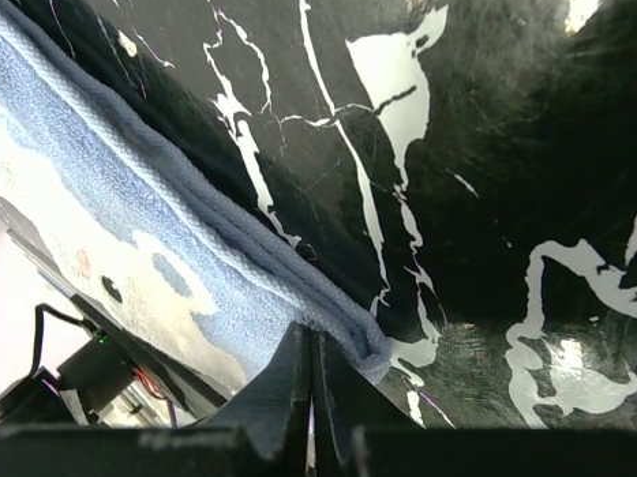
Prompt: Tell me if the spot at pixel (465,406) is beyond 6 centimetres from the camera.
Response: Yes.

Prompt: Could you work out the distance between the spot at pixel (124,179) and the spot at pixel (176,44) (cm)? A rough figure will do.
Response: In the real scene, the spot at pixel (124,179) and the spot at pixel (176,44) are separated by 5 centimetres, point to point.

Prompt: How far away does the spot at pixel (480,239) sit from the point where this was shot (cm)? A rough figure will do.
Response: In this image, the depth of the spot at pixel (480,239) is roughly 9 centimetres.

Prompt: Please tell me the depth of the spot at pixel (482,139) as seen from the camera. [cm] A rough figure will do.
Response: The distance between the lens and the spot at pixel (482,139) is 8 centimetres.

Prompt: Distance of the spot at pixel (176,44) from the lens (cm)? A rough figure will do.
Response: The camera is separated from the spot at pixel (176,44) by 11 centimetres.

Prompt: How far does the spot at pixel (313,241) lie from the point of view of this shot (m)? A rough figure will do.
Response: The range from the camera to the spot at pixel (313,241) is 0.13 metres.

